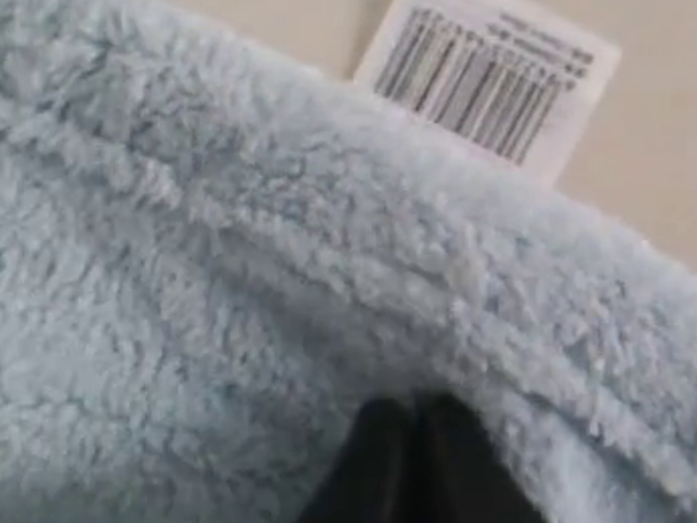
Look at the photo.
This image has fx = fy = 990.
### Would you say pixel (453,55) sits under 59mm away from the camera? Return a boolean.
False

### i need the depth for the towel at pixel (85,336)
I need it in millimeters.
120

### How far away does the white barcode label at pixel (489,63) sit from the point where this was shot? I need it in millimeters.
121

